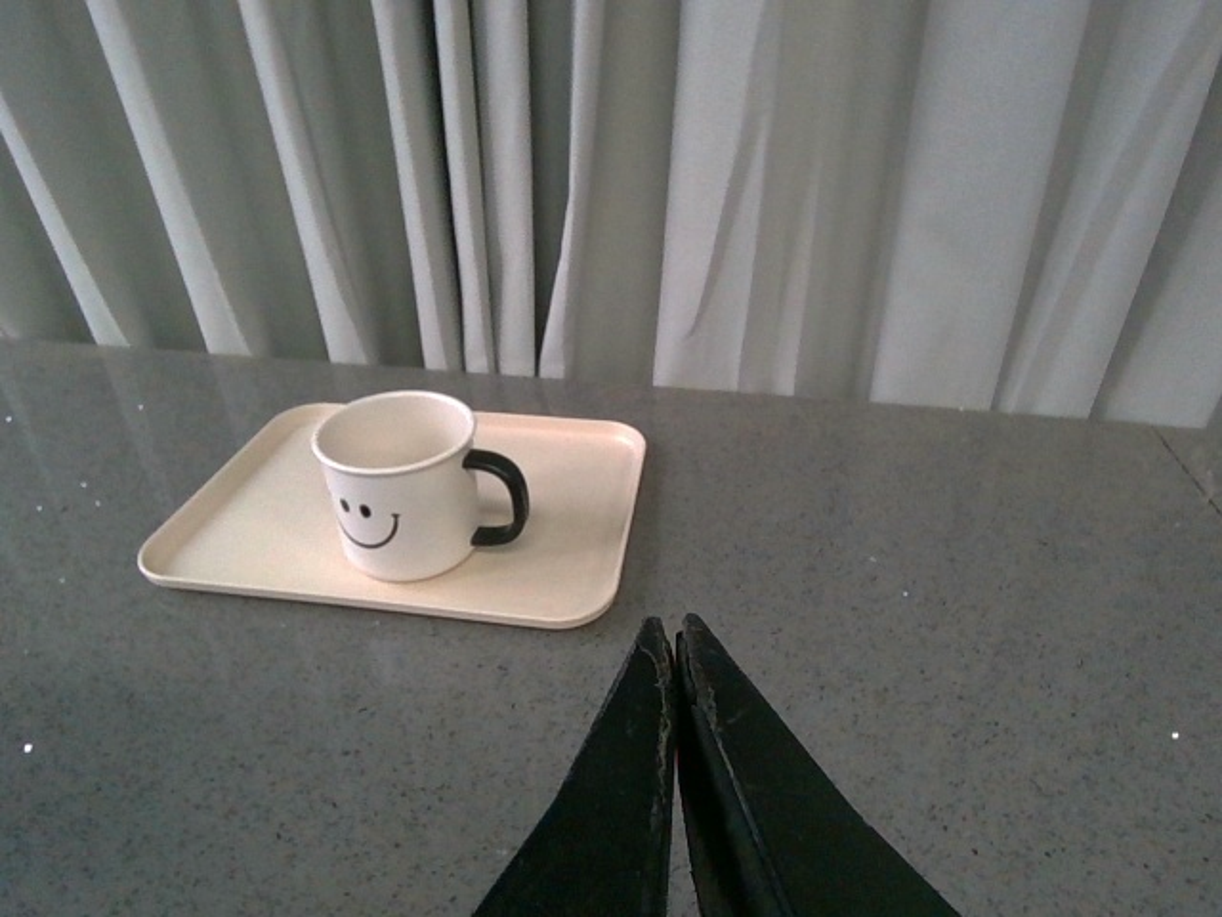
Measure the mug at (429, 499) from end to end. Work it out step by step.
True span ≈ 11.9 cm
Edge pixels: (396, 391), (450, 568)
Span in pixels = √((450 - 396)² + (568 - 391)²) = 185 px
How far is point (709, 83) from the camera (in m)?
0.52
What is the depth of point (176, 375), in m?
0.73
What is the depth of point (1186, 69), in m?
0.46
